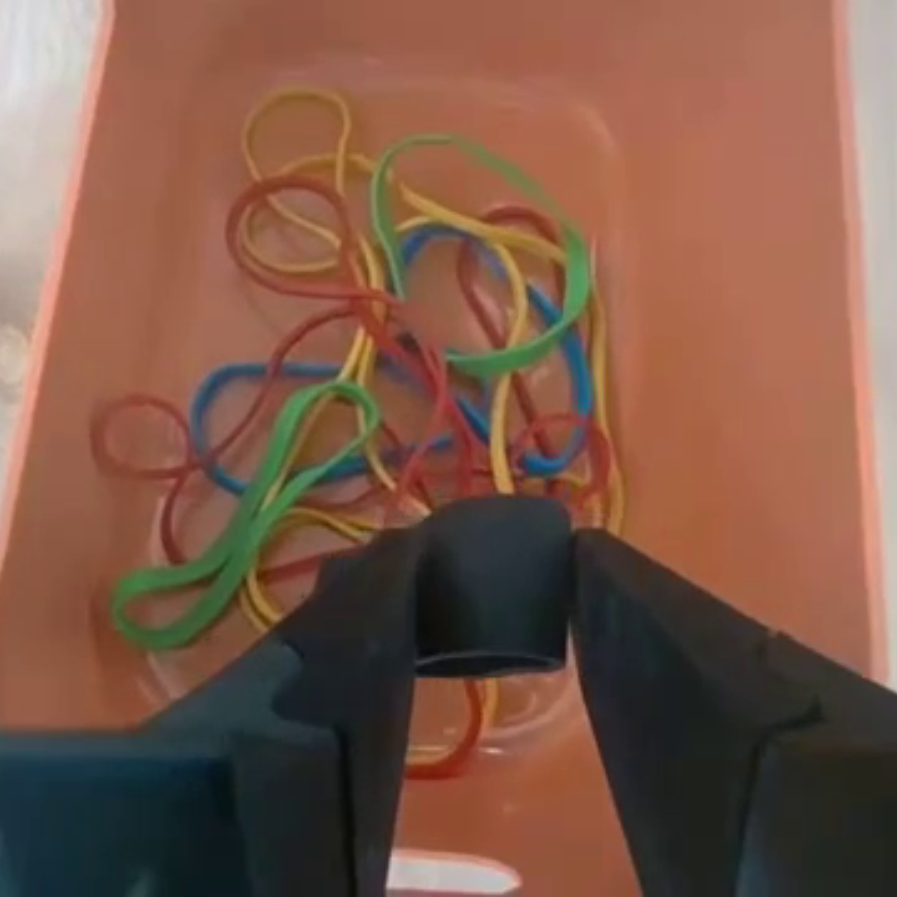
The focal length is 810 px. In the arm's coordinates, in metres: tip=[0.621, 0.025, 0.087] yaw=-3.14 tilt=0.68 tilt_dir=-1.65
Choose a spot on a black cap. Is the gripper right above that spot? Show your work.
Black cap: pixel (494, 561)
Going straight down, the gripper lands at: (482, 586)
Offset right in the image: about 0.000 m
Offset up in the image: about 0.002 m
Image right, in the arm's axes = (cos(yaw), sin(yaw)) = (cos(-3.14), sin(-3.14)) = (-1.000, -0.002)
Image up, in the arm's axes = (-sin(yaw), cos(yaw)) = (0.002, -1.000)
Move = offset right * image right + offset up * image up = 0.000 * (-1.000, -0.002) + 0.002 * (0.002, -1.000) = (0.000, -0.002) m
Target = tip + move = (0.621, 0.025) + (0.000, -0.002) = (0.621, 0.023) m
Length of the move = sqrt(0.000^2 + (-0.002)^2) = 0.002 m
Lined up (within 0.02 m)? 0.002 < 0.02, so yes
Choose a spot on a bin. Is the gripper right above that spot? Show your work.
Bin: pixel (56, 374)
Going straight down, the gripper lands at: (482, 586)
Offset right in the image: about -0.074 m
Offset up in the image: about 0.044 m
Image right, in the arm's axes = (cos(yaw), sin(yaw)) = (cos(-3.14), sin(-3.14)) = (-1.000, -0.002)
Image up, in the arm's axes = (-sin(yaw), cos(yaw)) = (0.002, -1.000)
Move = offset right * image right + offset up * image up = -0.074 * (-1.000, -0.002) + 0.044 * (0.002, -1.000) = (0.074, -0.044) m
Target = tip + move = (0.621, 0.025) + (0.074, -0.044) = (0.695, -0.019) m
Length of the move = sqrt(0.074^2 + (-0.044)^2) = 0.086 m
Lined up (within 0.02 m)? 0.086 >= 0.02, so no
